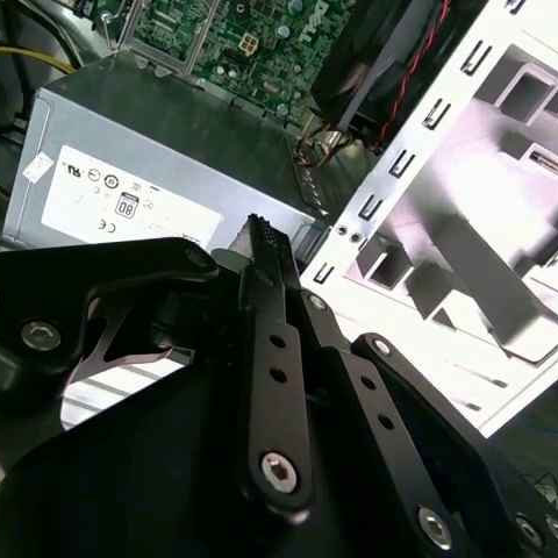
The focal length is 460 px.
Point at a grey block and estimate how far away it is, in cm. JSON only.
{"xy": [519, 87], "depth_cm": 30.5}
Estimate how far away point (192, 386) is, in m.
0.086
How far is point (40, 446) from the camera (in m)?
0.064
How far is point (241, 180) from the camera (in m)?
0.209
